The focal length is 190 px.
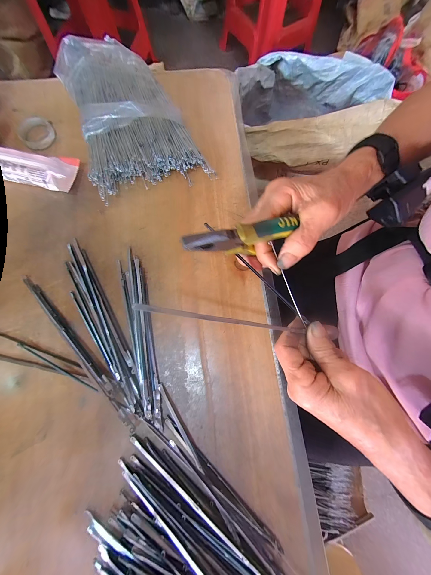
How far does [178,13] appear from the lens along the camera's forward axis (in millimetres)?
1218

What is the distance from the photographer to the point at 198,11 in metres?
1.189

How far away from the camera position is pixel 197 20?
4.039 ft

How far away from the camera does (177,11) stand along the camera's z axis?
3.999 feet

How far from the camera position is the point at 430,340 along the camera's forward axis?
0.652 ft

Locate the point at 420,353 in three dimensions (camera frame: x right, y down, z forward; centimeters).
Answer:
(21.6, 6.9, 20.5)

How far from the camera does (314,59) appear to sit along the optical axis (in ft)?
1.430

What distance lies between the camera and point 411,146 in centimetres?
21.0

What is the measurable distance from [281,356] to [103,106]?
0.374 meters

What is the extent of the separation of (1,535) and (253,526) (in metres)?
0.251

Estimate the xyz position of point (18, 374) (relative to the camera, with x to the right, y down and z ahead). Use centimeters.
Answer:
(-22.9, 10.1, 22.5)

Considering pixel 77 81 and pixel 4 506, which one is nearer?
pixel 4 506

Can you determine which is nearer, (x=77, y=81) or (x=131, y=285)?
(x=131, y=285)

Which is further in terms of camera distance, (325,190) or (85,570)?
(85,570)

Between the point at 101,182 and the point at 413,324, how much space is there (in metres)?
0.405

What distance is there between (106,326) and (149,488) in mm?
174

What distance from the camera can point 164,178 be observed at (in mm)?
276

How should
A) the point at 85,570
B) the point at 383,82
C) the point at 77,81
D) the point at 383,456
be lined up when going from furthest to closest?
the point at 383,82
the point at 77,81
the point at 85,570
the point at 383,456

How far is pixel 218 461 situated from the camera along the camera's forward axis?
21.1 centimetres

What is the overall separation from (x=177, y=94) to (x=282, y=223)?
30.7 centimetres

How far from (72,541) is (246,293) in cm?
30.7

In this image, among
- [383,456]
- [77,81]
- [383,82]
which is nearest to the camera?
[383,456]

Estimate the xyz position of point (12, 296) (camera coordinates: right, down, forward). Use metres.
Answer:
(-0.253, 0.011, 0.242)
